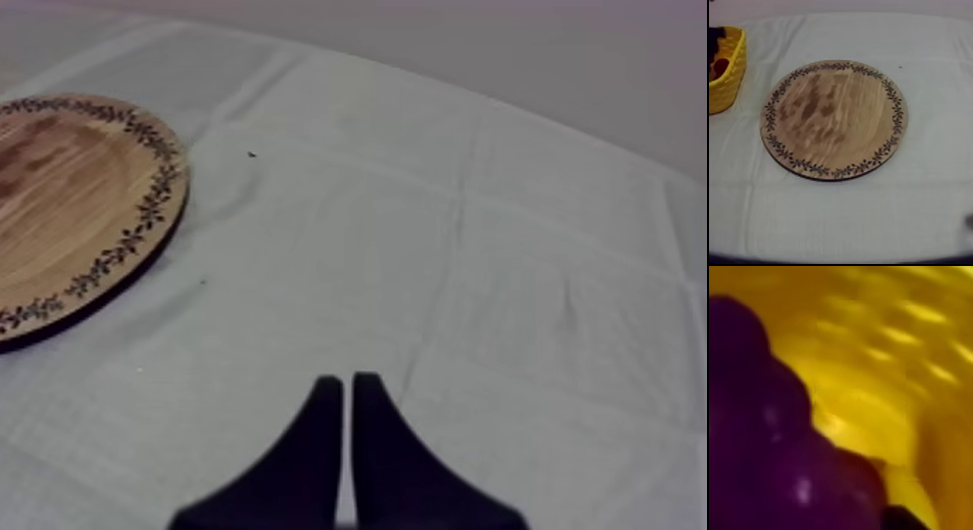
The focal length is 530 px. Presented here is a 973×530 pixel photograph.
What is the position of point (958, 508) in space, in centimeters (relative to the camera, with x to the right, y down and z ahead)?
(5.1, 4.6, 21.8)

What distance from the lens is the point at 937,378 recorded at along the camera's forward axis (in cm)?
20.6

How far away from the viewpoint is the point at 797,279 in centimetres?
16.4

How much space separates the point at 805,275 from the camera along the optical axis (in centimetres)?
16.1

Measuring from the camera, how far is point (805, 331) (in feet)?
0.67

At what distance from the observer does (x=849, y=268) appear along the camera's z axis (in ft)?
0.52

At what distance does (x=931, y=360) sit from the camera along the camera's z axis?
0.660 feet

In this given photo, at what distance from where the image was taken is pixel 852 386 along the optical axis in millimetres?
234

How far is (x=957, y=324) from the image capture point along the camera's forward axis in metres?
0.17

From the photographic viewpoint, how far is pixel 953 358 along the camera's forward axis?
193mm

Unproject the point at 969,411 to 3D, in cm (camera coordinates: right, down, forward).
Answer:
(5.1, 0.5, 20.4)

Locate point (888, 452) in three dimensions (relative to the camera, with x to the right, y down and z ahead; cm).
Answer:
(2.2, 2.5, 24.0)

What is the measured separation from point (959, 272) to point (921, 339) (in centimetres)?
4.3
